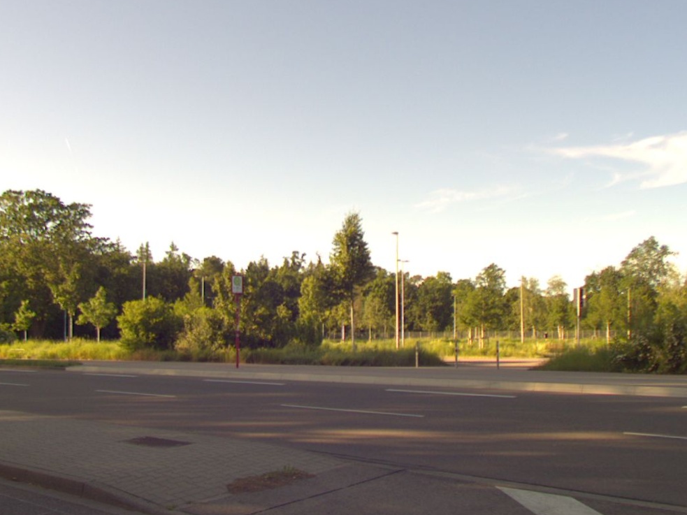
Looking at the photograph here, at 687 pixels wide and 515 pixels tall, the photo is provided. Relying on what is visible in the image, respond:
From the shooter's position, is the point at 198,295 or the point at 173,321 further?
the point at 198,295

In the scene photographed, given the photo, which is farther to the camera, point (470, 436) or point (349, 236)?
point (349, 236)

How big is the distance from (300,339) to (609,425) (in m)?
21.9

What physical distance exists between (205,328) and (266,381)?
14.1 m

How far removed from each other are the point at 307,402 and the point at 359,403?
1062 mm

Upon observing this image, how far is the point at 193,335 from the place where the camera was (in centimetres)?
3302

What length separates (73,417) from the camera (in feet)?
37.5

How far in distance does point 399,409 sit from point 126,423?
4.69 meters

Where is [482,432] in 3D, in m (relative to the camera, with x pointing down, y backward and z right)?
(2.31, -9.48, 1.85)

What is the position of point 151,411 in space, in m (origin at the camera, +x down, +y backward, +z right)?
(2.72, -12.26, -3.51)

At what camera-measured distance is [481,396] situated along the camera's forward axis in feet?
47.7

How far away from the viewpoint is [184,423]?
34.9ft

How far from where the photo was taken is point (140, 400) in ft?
46.6

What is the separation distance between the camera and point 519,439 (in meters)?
8.97

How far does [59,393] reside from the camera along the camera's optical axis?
52.4ft

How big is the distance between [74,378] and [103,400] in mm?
8182

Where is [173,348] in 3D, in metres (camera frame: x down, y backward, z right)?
(4.41, -33.99, -8.52)

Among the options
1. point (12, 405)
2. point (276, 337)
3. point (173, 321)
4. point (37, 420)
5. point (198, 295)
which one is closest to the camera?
point (37, 420)

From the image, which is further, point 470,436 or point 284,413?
point 284,413

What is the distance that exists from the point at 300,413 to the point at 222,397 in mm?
3358

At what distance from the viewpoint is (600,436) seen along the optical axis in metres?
9.08

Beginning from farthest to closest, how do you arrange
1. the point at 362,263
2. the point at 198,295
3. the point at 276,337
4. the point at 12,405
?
the point at 198,295 > the point at 276,337 > the point at 362,263 > the point at 12,405

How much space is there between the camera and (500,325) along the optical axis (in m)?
46.5
